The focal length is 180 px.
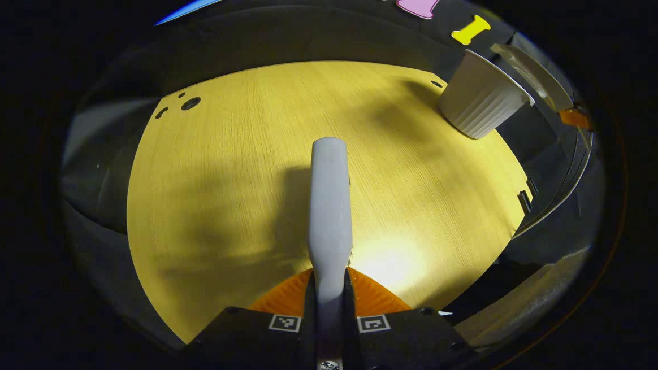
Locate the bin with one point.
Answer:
(480, 97)

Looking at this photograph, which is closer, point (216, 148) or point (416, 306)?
point (416, 306)

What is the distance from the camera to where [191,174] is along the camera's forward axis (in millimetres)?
240

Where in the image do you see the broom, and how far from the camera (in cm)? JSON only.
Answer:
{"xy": [329, 208], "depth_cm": 13.4}

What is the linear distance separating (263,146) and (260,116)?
8.9cm

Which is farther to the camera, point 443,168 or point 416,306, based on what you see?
point 443,168

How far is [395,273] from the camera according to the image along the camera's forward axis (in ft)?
0.715

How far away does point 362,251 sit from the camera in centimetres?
22.9

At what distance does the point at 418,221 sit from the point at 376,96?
0.351m

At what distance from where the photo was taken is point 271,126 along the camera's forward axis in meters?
0.304

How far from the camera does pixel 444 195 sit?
0.945 feet

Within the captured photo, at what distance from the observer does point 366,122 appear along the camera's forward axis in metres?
0.343

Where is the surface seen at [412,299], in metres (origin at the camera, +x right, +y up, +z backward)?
(0.126, -0.195, -0.199)

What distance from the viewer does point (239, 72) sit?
15.29 inches

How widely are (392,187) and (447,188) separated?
127 mm

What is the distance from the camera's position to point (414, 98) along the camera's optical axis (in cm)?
42.9

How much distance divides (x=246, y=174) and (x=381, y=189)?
0.212 metres

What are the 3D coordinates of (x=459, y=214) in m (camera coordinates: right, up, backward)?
(0.249, -0.062, -0.276)
